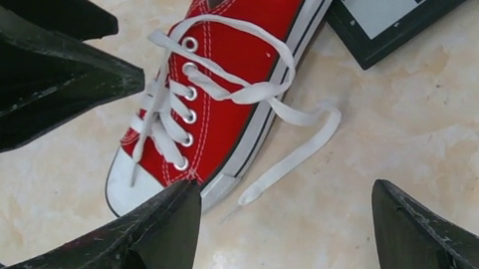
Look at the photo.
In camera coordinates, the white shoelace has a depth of 11 inches.
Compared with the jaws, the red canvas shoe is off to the left.
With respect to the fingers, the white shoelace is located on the left.
